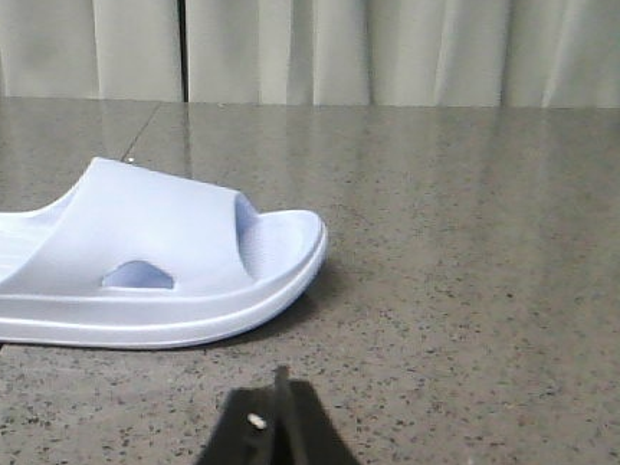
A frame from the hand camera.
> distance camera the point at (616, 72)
approximately 741 mm
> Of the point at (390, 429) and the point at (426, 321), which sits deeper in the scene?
the point at (426, 321)
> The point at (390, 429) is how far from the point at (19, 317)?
approximately 162 mm
